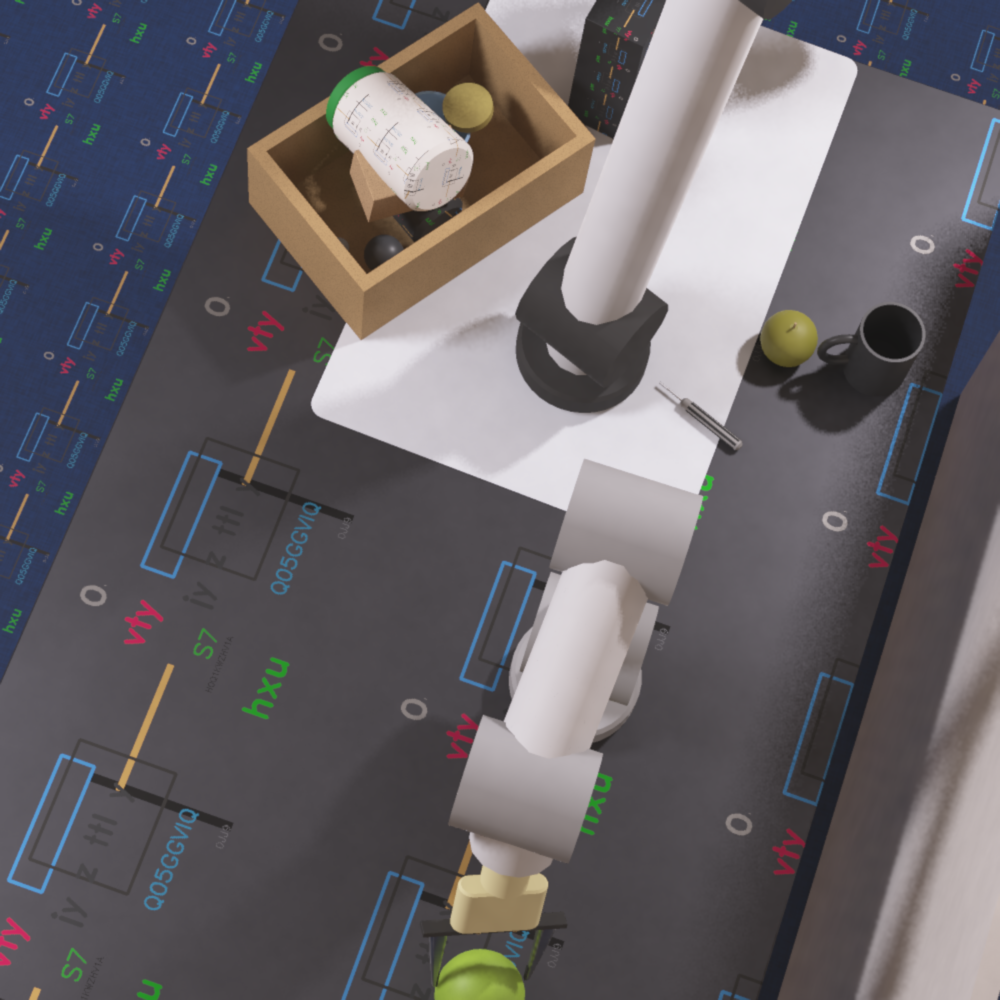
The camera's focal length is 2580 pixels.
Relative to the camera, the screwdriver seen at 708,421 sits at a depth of 2.7 m.
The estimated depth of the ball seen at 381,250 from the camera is 2.7 m.
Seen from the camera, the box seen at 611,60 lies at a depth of 2.7 m.
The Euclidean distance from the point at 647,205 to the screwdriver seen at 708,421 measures 0.4 m.
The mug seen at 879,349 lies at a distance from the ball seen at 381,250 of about 0.5 m.
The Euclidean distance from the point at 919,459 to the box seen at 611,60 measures 0.5 m.
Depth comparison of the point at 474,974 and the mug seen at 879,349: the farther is the mug seen at 879,349.
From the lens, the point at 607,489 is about 2.2 m away.
